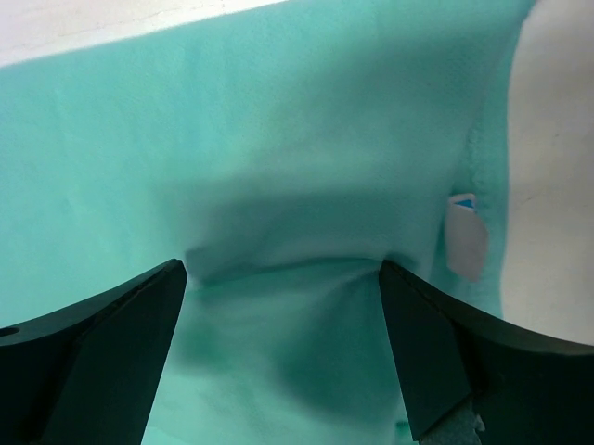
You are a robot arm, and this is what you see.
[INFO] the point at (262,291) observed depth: 16.1 centimeters
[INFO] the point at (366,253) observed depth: 14.7 centimeters
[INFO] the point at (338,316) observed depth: 16.0 centimeters
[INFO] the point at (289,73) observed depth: 13.3 centimeters
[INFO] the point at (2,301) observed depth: 18.7 centimeters
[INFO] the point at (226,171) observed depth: 14.9 centimeters
